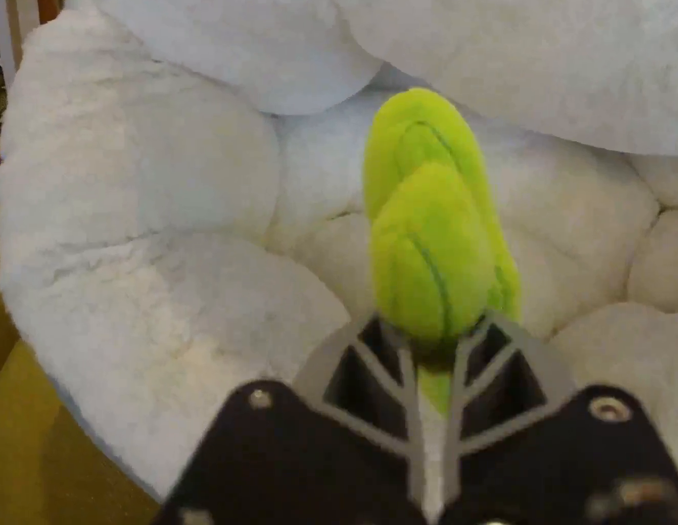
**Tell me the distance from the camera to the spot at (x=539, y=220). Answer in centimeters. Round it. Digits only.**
34

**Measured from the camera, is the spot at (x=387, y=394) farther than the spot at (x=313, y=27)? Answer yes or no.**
No

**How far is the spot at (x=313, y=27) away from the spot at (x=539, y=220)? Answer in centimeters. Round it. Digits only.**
22

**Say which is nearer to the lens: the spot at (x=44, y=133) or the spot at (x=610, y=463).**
spot at (x=610, y=463)

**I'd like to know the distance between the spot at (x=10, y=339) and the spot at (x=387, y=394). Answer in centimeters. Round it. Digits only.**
43

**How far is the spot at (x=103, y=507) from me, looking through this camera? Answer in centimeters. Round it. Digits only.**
29

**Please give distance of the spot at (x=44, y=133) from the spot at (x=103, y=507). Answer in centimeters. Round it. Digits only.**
21

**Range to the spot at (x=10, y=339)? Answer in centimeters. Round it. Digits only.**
42

